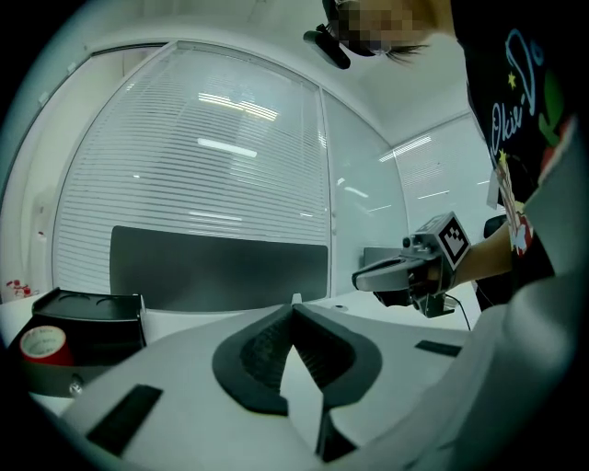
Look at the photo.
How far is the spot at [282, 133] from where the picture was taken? around 61.0 cm
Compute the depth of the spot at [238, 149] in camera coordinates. around 49.2 cm
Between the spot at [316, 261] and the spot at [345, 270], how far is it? around 23.5 cm
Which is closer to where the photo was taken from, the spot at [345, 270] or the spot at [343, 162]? the spot at [345, 270]
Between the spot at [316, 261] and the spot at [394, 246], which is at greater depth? the spot at [394, 246]
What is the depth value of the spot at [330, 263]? around 64.2 cm
